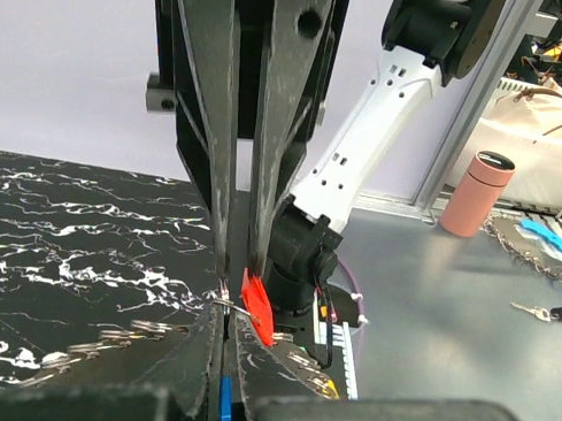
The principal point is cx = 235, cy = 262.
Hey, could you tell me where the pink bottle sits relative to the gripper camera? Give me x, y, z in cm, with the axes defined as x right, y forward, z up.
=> 39.3, 69.1, 13.2
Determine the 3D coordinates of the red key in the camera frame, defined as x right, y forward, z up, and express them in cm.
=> 0.6, 14.6, -1.1
